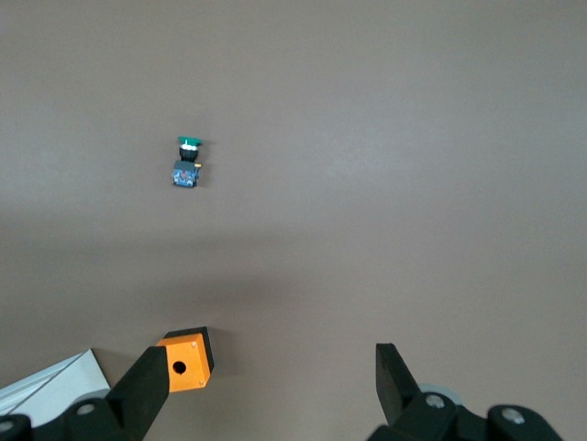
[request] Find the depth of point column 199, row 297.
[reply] 61.5cm
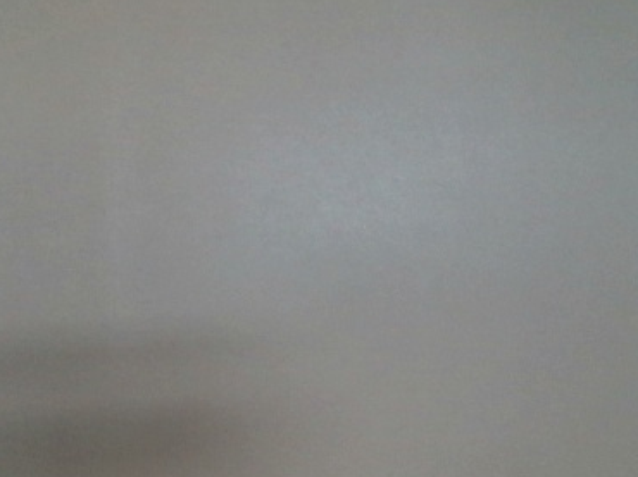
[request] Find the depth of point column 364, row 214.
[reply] 63.4cm
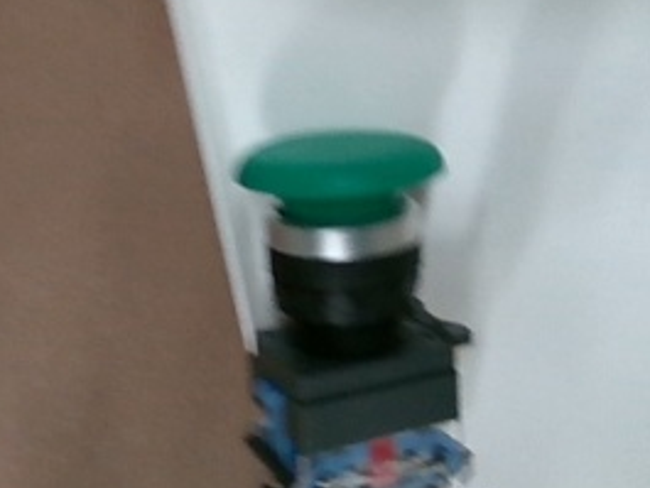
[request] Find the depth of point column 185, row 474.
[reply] 30.5cm
